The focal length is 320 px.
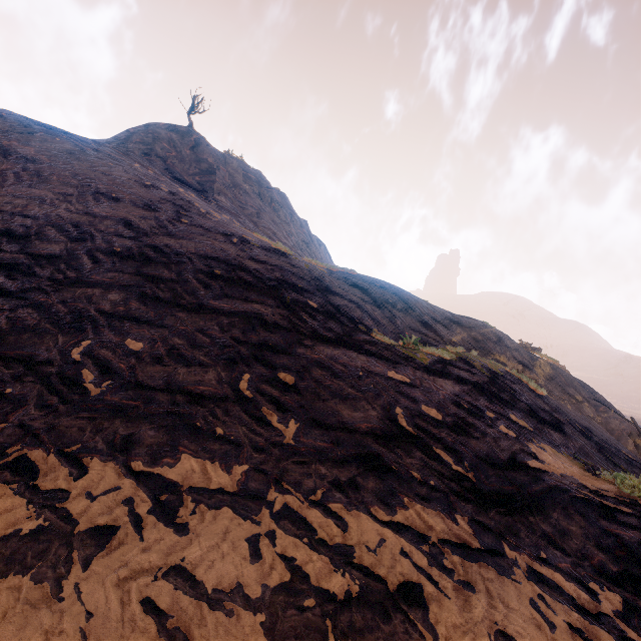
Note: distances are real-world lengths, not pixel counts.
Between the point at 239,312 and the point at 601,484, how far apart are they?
26.2 feet

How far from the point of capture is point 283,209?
1324 inches

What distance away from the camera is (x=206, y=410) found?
16.6 ft

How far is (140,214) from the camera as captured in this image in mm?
12219

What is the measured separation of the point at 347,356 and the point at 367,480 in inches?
132

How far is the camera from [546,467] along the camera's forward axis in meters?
5.76

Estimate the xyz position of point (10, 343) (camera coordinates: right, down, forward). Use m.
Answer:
(-5.39, 0.39, 5.57)

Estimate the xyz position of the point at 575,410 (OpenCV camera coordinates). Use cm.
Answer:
(1041, 366, 1309)

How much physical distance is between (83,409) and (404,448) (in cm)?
489

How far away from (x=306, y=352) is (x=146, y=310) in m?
3.79

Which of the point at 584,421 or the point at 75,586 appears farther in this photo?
the point at 584,421

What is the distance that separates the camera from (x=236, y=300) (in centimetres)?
859

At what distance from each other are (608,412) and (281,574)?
1939 cm

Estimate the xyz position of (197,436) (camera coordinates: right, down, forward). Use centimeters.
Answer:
(-173, 163, 452)

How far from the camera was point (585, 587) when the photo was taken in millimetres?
3832

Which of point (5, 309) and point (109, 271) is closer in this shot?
point (5, 309)

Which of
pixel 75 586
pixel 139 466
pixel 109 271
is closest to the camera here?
pixel 75 586

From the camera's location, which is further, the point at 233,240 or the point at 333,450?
the point at 233,240

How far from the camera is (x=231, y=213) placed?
22.4 meters

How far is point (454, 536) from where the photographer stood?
396 cm

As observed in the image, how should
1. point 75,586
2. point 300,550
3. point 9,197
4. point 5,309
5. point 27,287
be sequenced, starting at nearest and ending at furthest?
1. point 75,586
2. point 300,550
3. point 5,309
4. point 27,287
5. point 9,197

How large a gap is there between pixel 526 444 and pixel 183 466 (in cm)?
642

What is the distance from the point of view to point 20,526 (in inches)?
114
